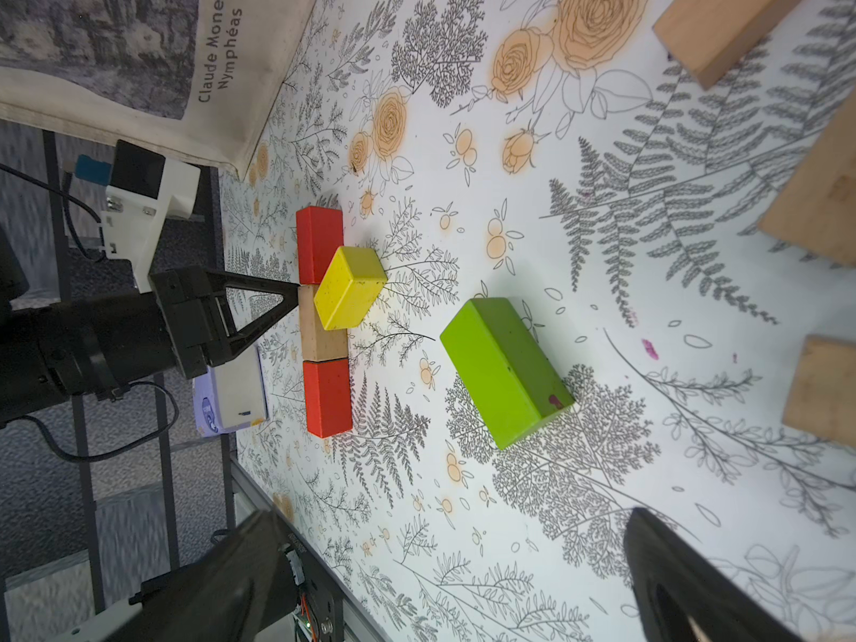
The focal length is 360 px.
quick one: wrist camera frame, up or down for the fingers to point at the red block at pixel x=320, y=223
Answer: Direction: up.
What's the remaining forward stroke to the tan block at pixel x=323, y=344?
Answer: 0.200 meters forward.
Say whether the arm needs to shift left or right to align with the tan block at pixel x=323, y=344.
Answer: It's left for the tan block at pixel x=323, y=344.
fingertips to the yellow block at pixel x=356, y=277, full move in tool frame pls
Answer: 0.064 meters to the left, 0.003 meters up and 0.175 meters forward in the gripper frame.
How close are the fingertips to the green block at pixel x=520, y=393, distance-wise?
Answer: About 0.070 meters straight-line.
